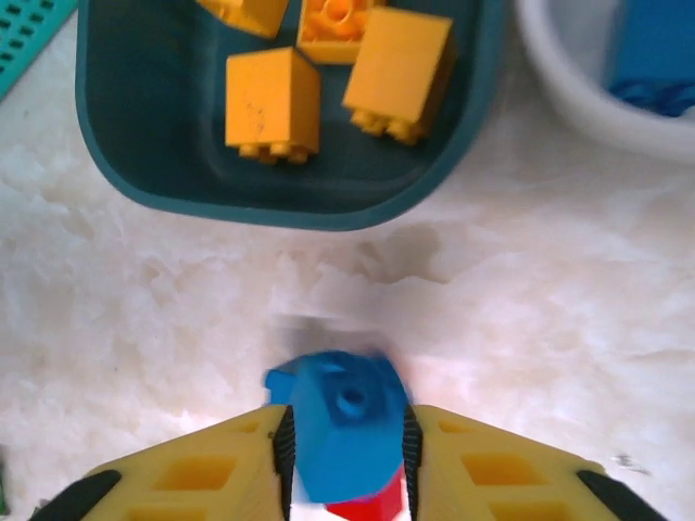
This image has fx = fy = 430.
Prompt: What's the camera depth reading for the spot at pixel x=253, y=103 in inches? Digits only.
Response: 7.2

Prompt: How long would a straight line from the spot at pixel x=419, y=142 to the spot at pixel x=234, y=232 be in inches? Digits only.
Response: 4.2

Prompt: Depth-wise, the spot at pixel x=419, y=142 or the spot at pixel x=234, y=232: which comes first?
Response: spot at pixel x=419, y=142

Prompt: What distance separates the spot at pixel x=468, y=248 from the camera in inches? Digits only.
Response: 7.5

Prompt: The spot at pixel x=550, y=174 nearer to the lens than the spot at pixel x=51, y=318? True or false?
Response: true

